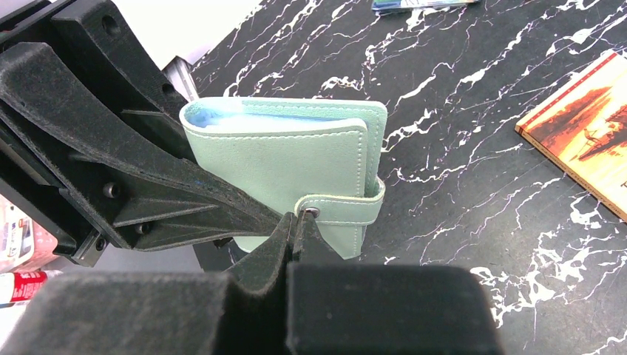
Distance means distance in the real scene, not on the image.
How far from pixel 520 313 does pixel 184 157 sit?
13.55 inches

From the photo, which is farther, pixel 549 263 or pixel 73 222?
pixel 549 263

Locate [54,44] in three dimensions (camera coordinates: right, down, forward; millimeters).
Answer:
(-93, -49, 114)

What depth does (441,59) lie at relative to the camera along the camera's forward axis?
1.348 ft

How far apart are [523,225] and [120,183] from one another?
36.1cm

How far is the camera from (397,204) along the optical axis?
39.4 cm

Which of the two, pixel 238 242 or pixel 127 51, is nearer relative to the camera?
pixel 127 51

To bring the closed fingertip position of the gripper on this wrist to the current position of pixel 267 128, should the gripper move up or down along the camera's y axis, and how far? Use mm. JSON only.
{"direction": "up", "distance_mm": 36}

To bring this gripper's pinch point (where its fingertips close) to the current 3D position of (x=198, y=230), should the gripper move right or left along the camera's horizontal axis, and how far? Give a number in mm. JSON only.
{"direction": "left", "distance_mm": 52}

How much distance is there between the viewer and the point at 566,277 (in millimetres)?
306

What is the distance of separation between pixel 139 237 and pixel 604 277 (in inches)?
15.19

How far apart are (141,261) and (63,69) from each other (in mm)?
553

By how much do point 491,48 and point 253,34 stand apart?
390mm

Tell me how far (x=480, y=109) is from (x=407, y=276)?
401 mm

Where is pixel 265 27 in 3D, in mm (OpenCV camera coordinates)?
(-86, -272, 567)

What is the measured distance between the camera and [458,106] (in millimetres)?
389

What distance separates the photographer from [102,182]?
135mm

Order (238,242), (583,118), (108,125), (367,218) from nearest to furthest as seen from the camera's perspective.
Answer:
1. (108,125)
2. (367,218)
3. (238,242)
4. (583,118)

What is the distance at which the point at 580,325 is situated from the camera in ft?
0.963

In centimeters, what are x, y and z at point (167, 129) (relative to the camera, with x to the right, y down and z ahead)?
(-6.5, -2.3, 14.1)

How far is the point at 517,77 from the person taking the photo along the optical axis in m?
0.366

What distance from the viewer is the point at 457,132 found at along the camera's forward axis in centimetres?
38.2

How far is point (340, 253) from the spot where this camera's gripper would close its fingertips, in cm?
3.9

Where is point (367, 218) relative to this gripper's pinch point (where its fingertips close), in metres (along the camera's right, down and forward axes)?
(0.031, -0.001, -0.007)

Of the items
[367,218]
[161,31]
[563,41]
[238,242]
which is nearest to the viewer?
[367,218]

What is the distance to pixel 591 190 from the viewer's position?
0.997 feet

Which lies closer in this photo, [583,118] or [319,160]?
[319,160]
